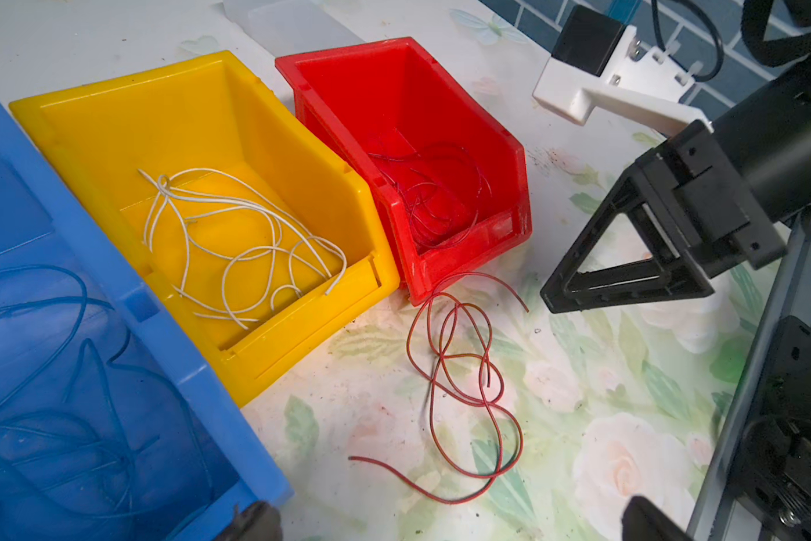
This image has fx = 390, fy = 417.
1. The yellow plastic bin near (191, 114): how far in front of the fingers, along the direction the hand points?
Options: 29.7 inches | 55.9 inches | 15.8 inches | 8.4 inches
8.4 inches
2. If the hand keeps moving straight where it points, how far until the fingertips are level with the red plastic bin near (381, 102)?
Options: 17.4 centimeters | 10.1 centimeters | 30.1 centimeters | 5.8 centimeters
30.1 centimeters
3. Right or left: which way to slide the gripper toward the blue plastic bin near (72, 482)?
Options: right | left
left
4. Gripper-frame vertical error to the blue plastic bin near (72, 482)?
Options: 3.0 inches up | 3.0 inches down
3.0 inches down
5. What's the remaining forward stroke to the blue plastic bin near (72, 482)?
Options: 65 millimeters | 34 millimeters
65 millimeters
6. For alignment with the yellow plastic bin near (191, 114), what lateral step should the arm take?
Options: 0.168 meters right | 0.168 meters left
0.168 meters left
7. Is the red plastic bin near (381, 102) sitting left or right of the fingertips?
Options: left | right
left
